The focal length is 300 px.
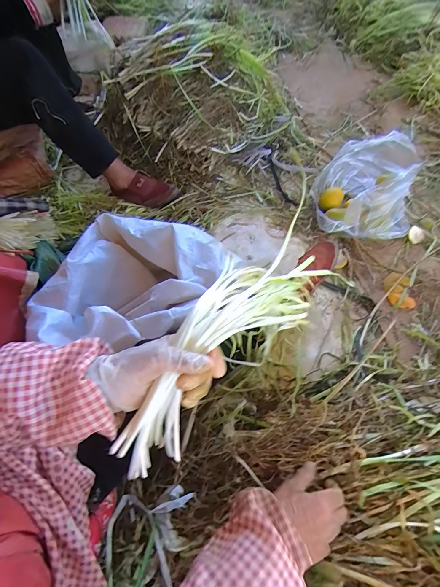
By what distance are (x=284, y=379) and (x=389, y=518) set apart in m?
0.31

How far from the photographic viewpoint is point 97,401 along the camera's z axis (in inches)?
10.91

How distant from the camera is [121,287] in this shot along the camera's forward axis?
0.72 m

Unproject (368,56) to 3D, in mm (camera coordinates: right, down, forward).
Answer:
(724, -1152, 1468)

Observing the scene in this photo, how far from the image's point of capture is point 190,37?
955mm

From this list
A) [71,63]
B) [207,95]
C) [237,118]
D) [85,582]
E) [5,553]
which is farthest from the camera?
[71,63]

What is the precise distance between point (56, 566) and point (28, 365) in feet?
0.77

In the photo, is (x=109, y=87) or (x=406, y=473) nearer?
(x=406, y=473)

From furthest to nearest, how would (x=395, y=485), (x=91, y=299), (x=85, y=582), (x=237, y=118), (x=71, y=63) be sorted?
(x=71, y=63), (x=237, y=118), (x=91, y=299), (x=395, y=485), (x=85, y=582)

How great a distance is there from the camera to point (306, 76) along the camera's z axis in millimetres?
1434

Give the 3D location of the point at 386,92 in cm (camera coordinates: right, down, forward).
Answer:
(71.4, -86.2, 129.3)

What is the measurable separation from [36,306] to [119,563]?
0.48 m

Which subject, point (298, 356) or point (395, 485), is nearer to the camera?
point (395, 485)

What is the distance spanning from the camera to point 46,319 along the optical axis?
24.53 inches

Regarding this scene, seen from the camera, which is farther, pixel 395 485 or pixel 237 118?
pixel 237 118

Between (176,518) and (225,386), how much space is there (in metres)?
0.24

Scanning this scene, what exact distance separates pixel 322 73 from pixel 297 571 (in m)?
1.79

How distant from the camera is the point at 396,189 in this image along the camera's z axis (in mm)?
835

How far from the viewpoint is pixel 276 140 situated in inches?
43.40

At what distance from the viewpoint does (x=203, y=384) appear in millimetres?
325

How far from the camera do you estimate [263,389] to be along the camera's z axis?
25.49 inches

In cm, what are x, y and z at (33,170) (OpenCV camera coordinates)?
(-62.9, -41.5, 102.1)

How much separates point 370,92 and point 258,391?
139.8 centimetres
